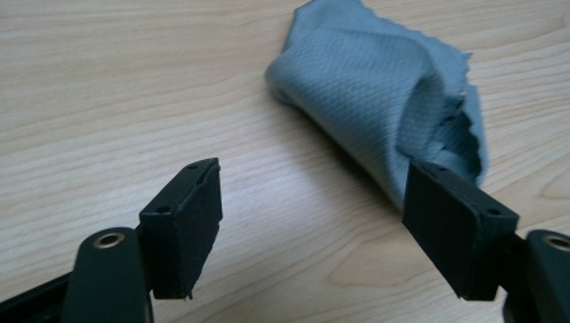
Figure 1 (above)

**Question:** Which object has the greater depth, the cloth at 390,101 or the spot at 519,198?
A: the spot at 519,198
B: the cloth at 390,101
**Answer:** A

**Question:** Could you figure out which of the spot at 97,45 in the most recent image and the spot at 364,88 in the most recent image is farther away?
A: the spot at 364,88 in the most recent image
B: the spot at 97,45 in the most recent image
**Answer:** B

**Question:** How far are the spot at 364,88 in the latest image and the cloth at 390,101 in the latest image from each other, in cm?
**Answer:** 1.3 cm

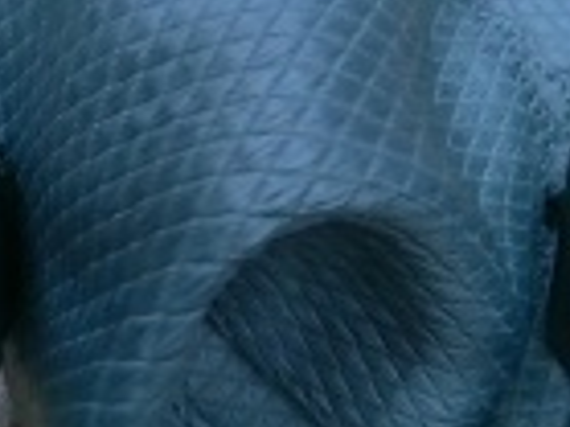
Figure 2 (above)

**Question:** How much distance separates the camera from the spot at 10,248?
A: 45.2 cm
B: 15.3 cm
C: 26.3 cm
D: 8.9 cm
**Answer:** D

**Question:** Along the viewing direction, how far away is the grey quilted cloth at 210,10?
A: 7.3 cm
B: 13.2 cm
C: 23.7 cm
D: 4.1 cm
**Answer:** A

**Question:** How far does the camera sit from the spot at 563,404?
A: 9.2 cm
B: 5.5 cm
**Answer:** A

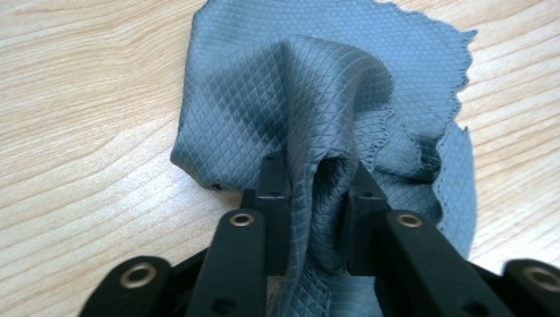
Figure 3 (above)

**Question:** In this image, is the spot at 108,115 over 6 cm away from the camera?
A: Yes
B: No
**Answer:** A

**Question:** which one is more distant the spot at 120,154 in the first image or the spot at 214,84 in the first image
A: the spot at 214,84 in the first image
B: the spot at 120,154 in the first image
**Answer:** A

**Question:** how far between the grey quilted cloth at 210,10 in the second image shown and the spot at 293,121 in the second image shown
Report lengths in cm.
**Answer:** 1.2 cm

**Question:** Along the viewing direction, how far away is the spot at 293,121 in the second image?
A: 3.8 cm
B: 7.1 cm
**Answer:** B

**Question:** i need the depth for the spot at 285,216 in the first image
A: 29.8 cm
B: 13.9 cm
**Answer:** B

